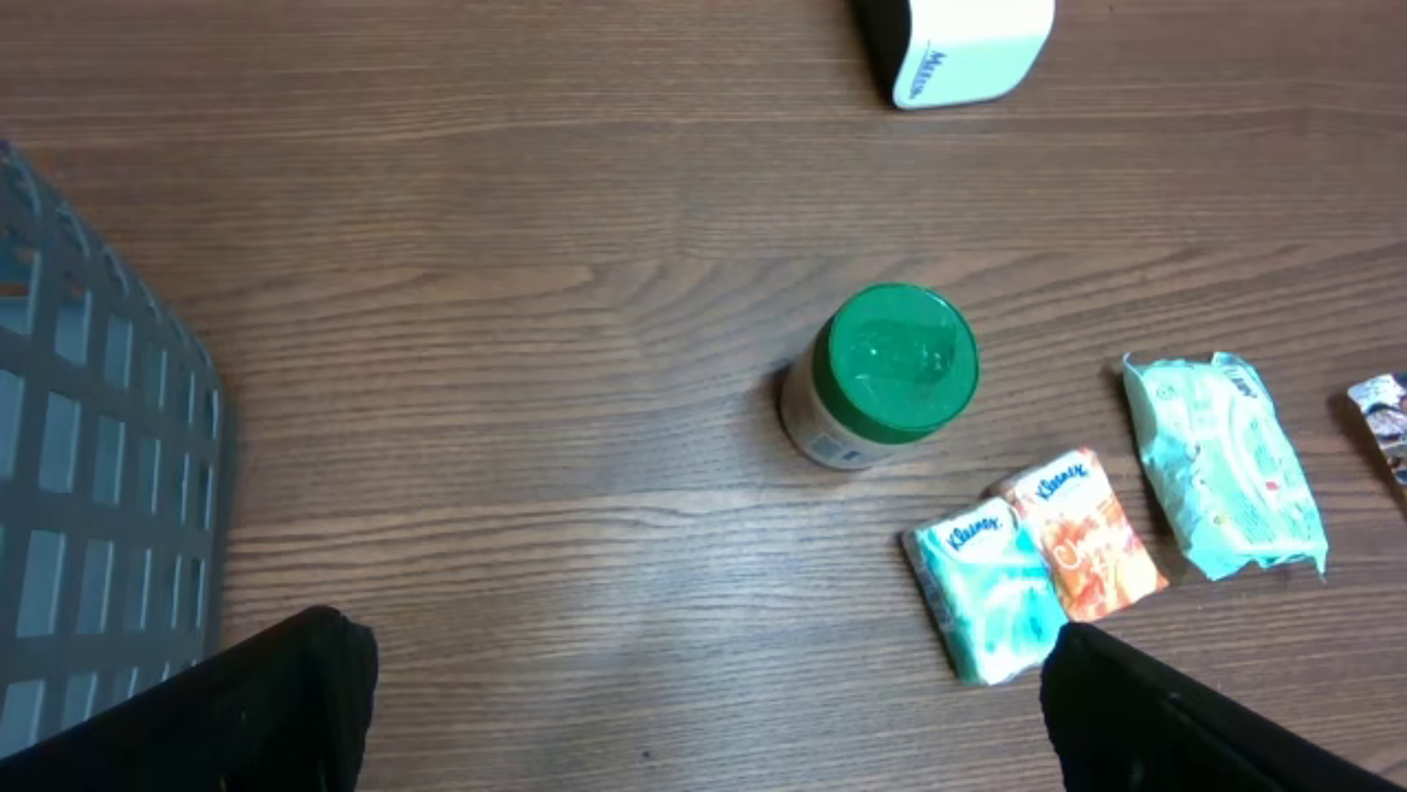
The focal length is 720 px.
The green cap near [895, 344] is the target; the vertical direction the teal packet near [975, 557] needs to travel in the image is up.
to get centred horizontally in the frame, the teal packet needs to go left.
